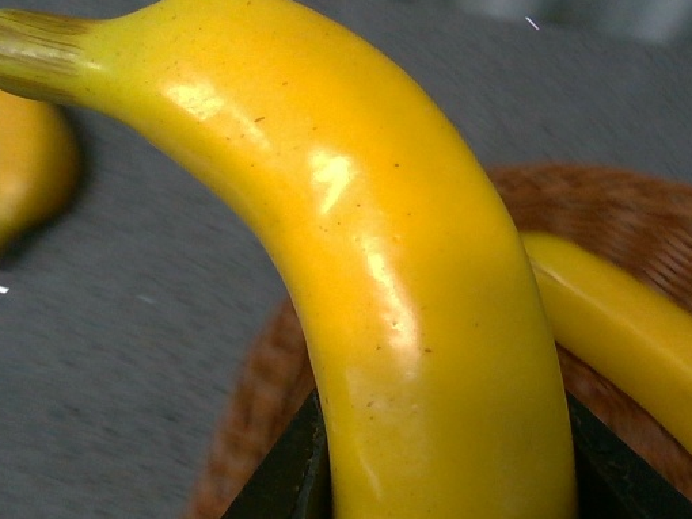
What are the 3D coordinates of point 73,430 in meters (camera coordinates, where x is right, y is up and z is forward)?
(-0.119, -0.075, 0.240)

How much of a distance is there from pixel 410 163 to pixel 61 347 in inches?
9.53

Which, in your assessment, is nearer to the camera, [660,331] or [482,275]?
[482,275]

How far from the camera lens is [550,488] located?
70 millimetres

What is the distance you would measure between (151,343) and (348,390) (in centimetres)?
21.2

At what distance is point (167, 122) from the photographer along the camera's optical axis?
0.293 feet

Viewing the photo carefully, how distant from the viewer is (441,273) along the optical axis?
71 millimetres

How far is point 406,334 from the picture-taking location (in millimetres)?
70

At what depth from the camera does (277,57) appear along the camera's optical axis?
3.22 inches

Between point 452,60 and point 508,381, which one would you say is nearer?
point 508,381

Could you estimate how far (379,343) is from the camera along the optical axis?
0.07m

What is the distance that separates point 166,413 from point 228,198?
18.4 centimetres

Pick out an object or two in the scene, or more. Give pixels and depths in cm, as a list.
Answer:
- carried yellow banana [400, 310]: 7.0 cm
- brown cut stem [14, 46]: 10.7 cm

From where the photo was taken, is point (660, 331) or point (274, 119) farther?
point (660, 331)

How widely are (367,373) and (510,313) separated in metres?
0.02

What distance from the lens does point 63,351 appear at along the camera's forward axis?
260 millimetres

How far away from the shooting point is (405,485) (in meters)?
0.07

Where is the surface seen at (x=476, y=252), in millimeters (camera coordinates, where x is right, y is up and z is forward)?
(18, 1, 73)
